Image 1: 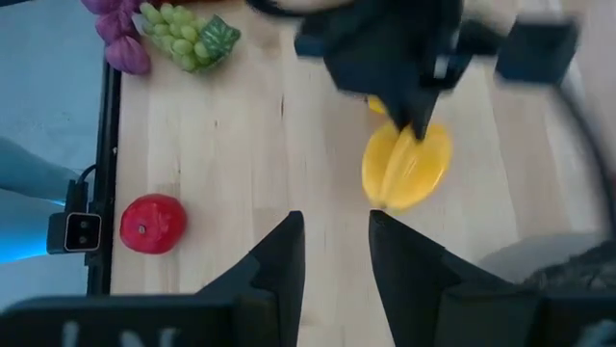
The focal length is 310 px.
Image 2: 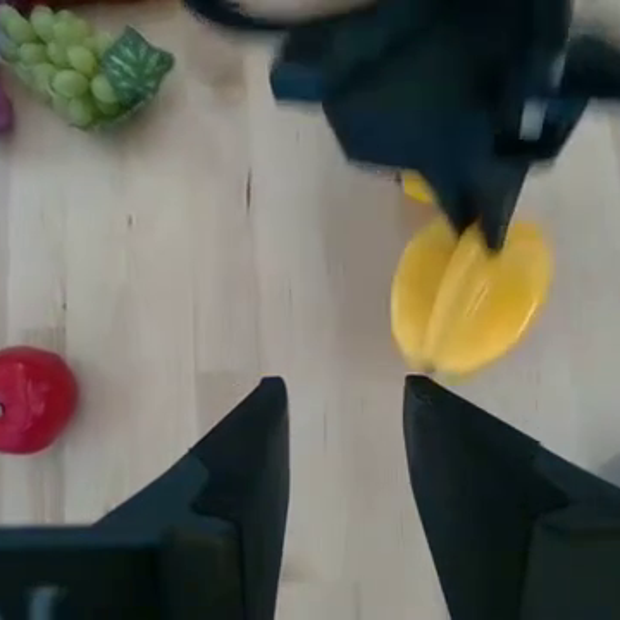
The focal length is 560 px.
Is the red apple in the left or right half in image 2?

left

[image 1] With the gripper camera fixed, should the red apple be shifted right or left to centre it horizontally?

right

